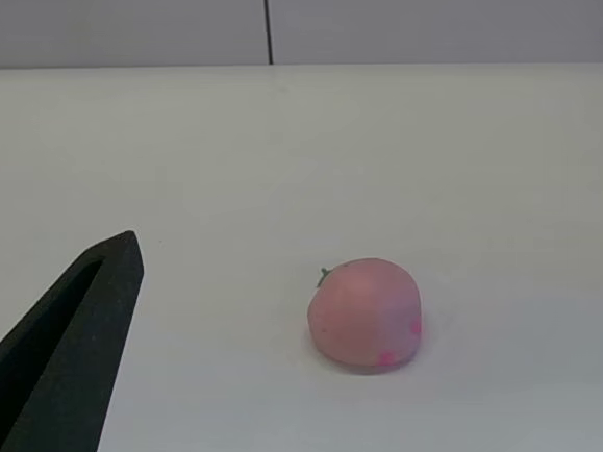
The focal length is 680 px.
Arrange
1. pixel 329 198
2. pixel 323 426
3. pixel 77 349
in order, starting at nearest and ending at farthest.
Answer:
1. pixel 77 349
2. pixel 323 426
3. pixel 329 198

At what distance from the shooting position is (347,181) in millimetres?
517

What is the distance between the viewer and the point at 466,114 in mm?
594

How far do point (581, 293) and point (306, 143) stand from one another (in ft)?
0.863

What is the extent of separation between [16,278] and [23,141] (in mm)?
201

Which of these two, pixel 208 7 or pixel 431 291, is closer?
pixel 431 291

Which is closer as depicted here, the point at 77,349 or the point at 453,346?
the point at 77,349

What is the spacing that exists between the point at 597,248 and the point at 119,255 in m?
0.386

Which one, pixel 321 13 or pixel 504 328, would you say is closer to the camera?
pixel 504 328

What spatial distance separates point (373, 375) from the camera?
0.355 m

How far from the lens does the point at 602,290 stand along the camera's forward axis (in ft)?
1.302

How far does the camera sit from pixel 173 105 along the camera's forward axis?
2.128 feet

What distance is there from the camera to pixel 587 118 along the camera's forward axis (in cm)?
57.5

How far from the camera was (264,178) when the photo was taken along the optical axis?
52.8 cm

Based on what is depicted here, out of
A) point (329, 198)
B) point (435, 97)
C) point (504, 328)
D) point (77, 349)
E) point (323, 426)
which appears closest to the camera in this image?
point (77, 349)

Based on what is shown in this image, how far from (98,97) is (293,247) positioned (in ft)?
1.067

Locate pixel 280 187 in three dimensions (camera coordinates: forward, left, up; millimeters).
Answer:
(515, 15, 28)

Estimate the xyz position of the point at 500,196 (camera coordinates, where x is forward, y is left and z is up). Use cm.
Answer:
(48.6, -14.6, 2.1)

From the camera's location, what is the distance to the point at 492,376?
13.72 inches

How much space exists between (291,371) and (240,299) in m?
0.070

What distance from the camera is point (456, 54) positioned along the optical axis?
0.685 m

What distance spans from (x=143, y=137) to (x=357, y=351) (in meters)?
0.335

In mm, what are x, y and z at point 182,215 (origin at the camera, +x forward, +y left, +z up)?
(495, 85, 7)
